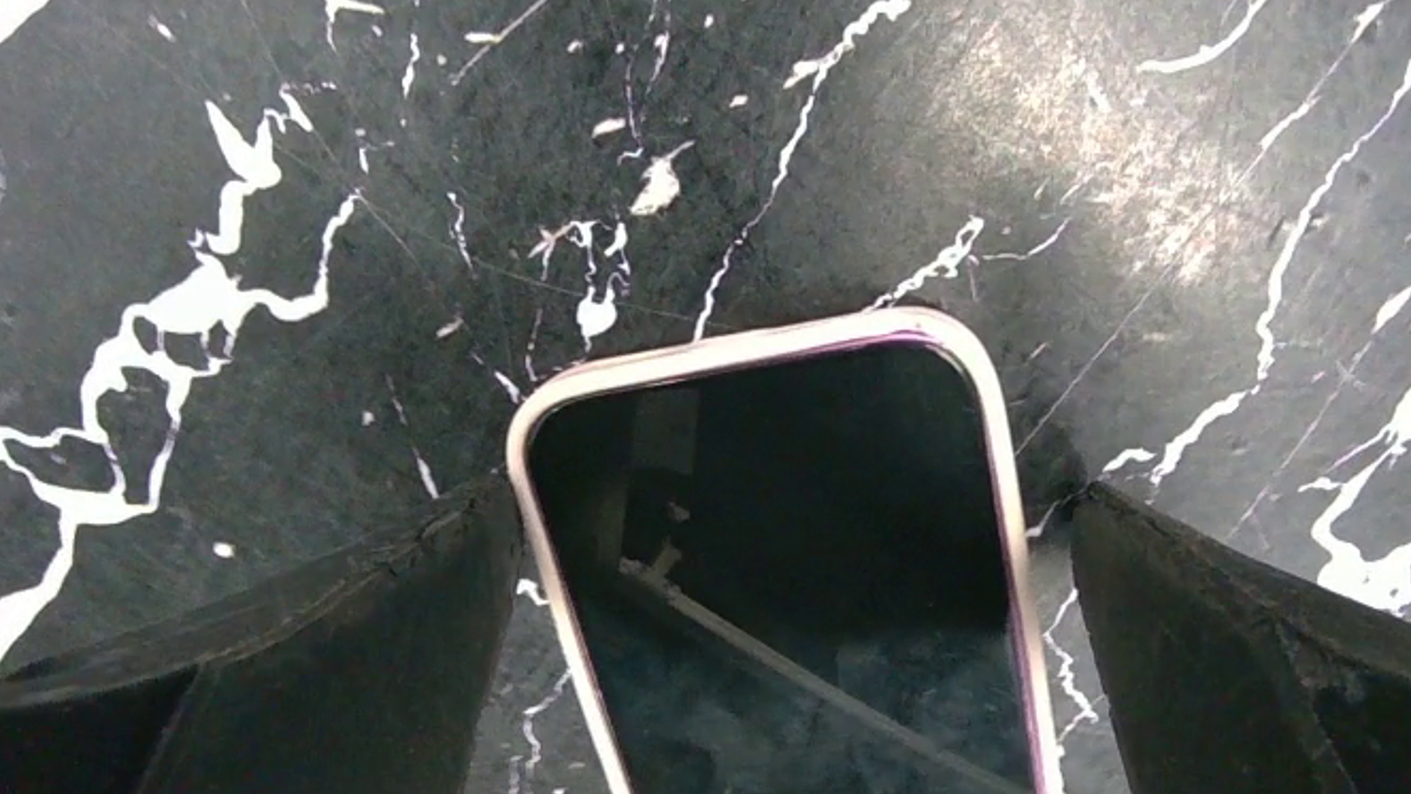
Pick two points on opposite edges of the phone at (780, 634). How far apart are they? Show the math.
True size: about 7.6 cm
Edges: (572, 669), (1025, 595)
Size in the image = sqrt((1025 - 572)^2 + (669 - 595)^2) = 459 px
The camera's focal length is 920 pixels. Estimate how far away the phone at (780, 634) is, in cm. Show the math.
Depth = focal length * true size / size in the image = 920 * 7.6 / 459 = 15.2 cm
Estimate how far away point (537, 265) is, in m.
0.141
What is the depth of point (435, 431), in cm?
15.1
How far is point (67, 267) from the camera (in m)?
0.144
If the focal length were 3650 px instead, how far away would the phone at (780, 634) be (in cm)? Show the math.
Depth = focal length * true size / size in the image = 3650 * 7.6 / 459 = 60.4 cm
